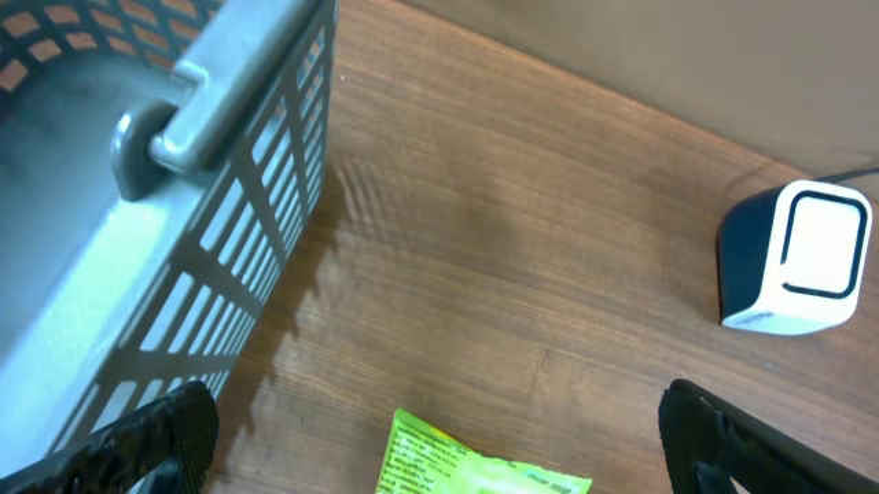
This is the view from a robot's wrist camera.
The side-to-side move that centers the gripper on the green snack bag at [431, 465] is 7 mm to the left.
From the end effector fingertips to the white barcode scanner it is 391 mm.
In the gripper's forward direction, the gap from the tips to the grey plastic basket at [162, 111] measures 49 mm.
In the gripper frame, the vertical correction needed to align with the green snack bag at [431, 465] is 200 mm down.
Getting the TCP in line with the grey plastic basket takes 73 mm to the left and 53 mm up.
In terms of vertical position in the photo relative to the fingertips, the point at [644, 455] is further down.
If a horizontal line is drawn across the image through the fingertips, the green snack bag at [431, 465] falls below it.
